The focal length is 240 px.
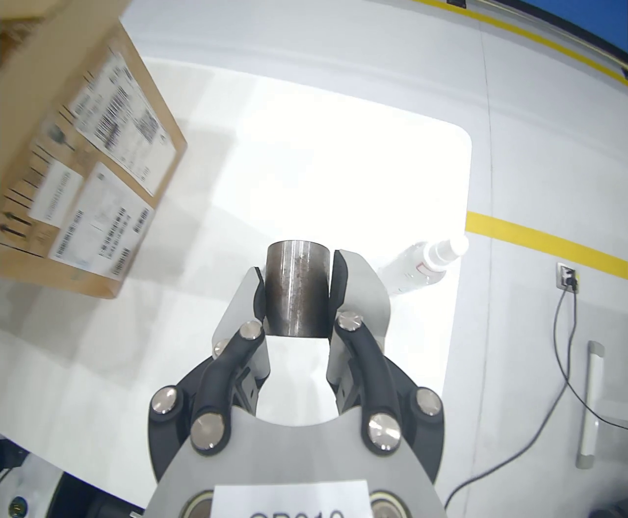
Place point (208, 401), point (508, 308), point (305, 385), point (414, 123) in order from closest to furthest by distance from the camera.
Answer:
point (208, 401) → point (305, 385) → point (414, 123) → point (508, 308)

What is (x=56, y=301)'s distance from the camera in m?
0.28

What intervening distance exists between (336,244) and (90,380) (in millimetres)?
326

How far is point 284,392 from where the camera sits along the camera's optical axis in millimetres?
264

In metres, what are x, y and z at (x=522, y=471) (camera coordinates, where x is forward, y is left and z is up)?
(0.720, -0.742, -0.711)

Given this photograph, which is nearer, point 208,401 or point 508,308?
point 208,401

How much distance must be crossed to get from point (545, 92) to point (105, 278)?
224.6 cm

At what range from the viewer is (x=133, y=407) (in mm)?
256

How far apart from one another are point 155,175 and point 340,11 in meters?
1.88

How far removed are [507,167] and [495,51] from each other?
0.96 m

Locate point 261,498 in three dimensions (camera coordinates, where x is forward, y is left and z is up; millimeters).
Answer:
(46, 9, -48)

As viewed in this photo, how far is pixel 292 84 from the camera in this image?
36.0 cm

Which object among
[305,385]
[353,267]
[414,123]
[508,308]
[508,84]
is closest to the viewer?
[353,267]

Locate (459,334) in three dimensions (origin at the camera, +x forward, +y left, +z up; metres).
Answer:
(0.832, -0.553, -0.266)

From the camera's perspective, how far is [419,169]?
333mm

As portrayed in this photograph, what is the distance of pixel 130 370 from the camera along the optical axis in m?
0.26

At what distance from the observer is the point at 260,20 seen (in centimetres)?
131.4

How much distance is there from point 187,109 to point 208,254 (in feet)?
0.77

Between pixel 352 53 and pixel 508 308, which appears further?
pixel 352 53

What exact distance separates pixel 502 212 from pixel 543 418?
0.82m

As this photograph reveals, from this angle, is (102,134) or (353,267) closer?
(353,267)

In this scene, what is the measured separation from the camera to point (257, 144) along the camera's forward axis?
1.097ft

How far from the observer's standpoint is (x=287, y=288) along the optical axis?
0.337ft
